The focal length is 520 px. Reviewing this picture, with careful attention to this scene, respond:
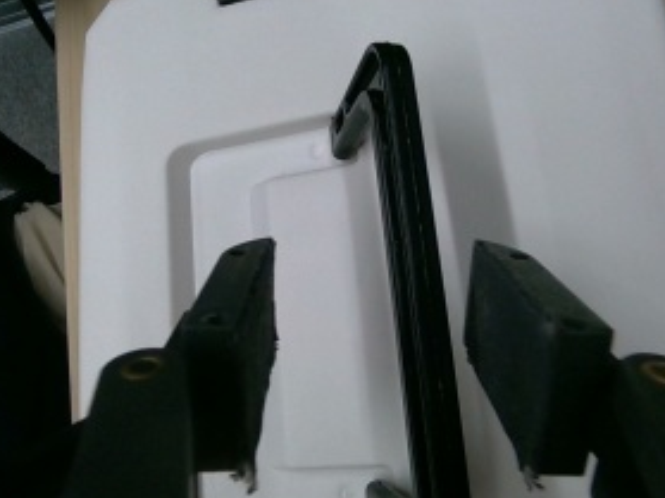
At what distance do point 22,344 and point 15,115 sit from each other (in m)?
1.047

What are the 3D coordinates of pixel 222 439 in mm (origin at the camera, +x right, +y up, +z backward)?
(-16, -28, -76)

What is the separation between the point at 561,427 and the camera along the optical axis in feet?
0.241

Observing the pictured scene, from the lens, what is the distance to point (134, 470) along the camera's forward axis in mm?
53

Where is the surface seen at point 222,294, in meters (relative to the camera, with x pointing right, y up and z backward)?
(-0.017, -0.007, -0.082)

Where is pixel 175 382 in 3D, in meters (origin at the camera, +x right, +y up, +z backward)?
(-0.020, -0.017, -0.066)

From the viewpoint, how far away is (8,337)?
1.202 feet

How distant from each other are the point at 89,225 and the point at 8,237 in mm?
323

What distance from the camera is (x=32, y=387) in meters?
0.368

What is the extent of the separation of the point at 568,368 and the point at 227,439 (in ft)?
0.160

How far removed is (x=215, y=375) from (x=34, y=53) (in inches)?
55.88

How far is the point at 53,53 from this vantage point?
3.910 ft

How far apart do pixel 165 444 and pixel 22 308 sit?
0.400 meters

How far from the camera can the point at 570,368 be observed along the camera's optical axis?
70 millimetres

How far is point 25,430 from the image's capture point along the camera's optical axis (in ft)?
1.178

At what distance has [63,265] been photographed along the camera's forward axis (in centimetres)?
42.2

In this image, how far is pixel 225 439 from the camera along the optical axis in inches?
3.01

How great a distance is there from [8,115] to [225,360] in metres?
1.395
